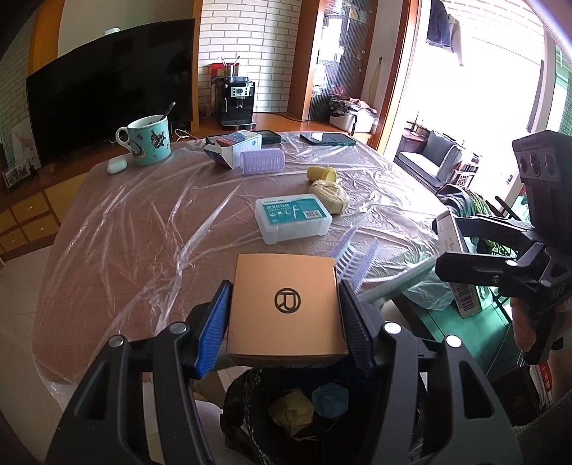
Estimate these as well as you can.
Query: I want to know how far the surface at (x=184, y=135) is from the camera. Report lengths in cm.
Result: approx. 118.3 cm
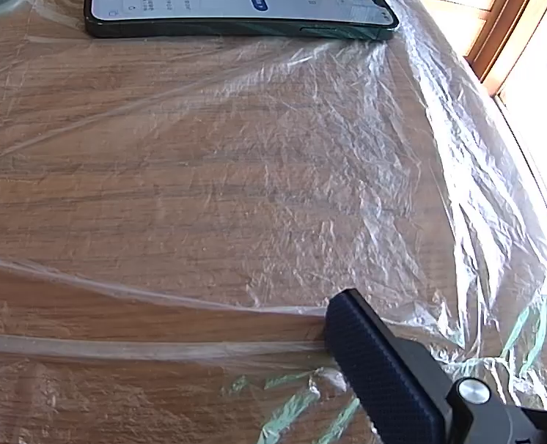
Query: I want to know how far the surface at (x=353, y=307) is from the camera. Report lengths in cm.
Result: approx. 10.6 cm
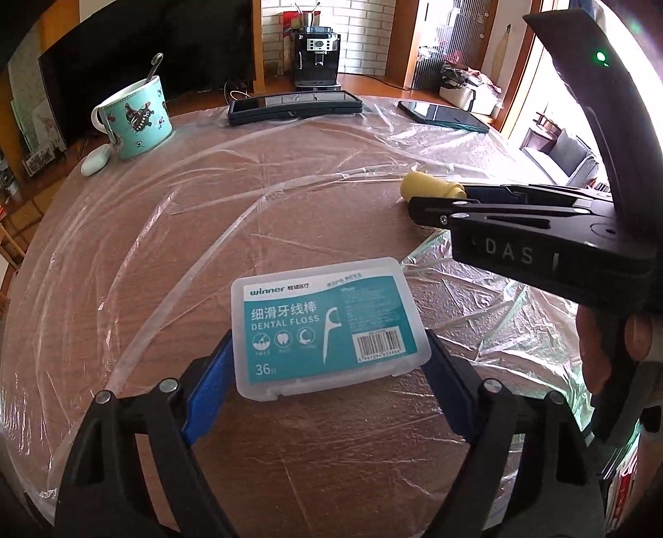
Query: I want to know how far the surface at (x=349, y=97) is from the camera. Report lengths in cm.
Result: approx. 26.7 cm
